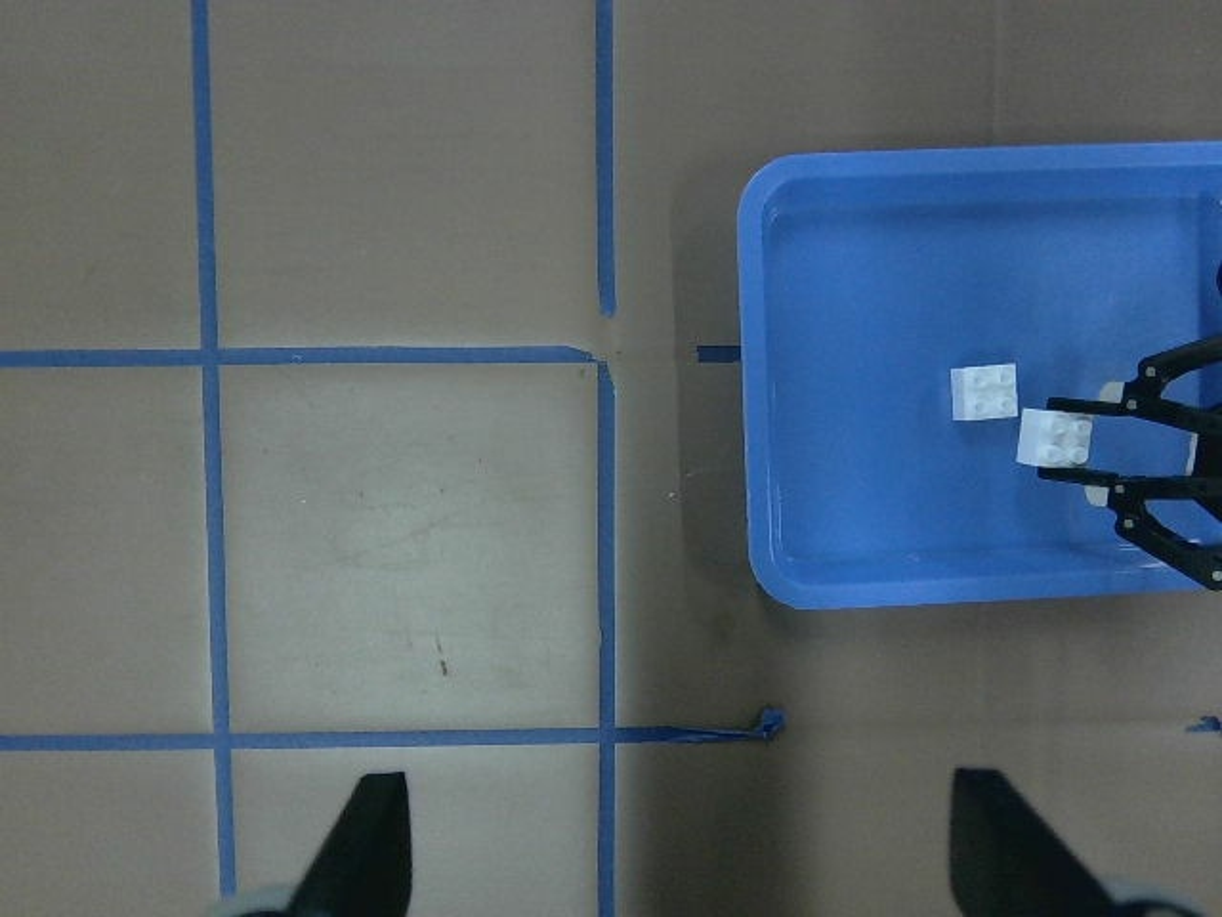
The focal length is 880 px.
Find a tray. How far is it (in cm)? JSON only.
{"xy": [860, 383], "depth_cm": 54.7}
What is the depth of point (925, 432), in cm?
55.0
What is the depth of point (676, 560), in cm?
55.2
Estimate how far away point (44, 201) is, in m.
0.528
